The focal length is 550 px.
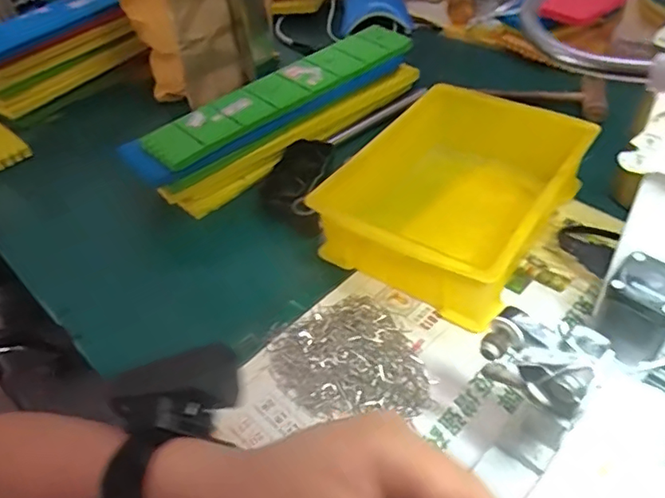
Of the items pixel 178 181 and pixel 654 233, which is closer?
pixel 654 233

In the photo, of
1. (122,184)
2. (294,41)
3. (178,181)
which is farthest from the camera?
(294,41)

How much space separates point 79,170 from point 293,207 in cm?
28.0

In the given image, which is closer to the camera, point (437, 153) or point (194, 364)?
point (194, 364)

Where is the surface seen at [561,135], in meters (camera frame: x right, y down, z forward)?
(0.245, -0.121, 0.577)

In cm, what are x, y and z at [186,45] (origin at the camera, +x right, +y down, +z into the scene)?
(-15.9, -22.3, 59.3)

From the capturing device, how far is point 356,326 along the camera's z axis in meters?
0.453

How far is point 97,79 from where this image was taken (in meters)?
0.778

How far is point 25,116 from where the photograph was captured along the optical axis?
0.713 meters

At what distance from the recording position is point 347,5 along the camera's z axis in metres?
0.871

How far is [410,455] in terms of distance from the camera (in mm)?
208

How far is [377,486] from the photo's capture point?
0.206 metres

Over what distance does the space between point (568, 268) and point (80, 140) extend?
0.615m

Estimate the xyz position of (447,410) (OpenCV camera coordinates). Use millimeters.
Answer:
(85, 118, 406)

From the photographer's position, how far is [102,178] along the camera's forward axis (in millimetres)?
620

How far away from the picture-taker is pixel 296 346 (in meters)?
0.448

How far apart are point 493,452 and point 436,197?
0.914ft

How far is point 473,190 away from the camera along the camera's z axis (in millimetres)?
580

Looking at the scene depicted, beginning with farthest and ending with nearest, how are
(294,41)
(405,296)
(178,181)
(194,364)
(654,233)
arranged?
(294,41) > (178,181) > (405,296) > (654,233) > (194,364)

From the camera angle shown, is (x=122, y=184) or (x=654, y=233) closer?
(x=654, y=233)

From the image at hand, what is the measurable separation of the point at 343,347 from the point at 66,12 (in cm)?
60.2

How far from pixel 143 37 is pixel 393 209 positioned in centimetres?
45.6

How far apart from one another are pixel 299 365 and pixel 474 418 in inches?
5.41
